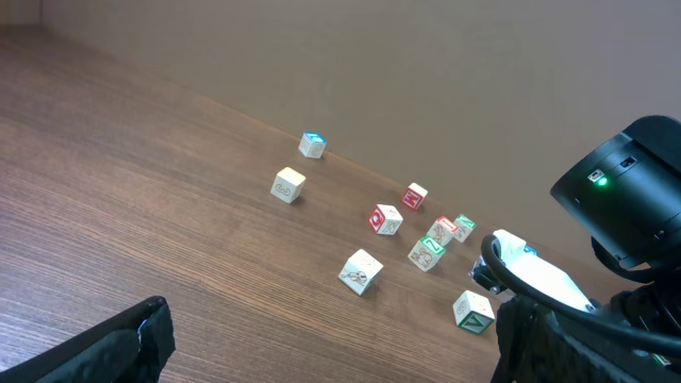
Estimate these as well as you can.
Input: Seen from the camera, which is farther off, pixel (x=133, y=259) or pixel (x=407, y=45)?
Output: pixel (x=407, y=45)
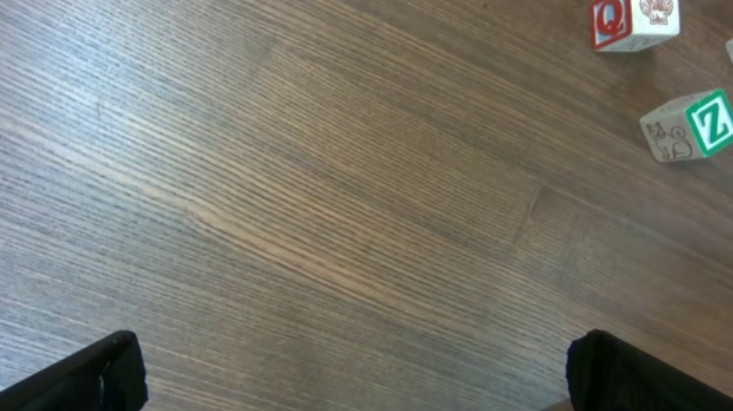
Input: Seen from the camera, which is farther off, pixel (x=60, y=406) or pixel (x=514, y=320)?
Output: pixel (x=514, y=320)
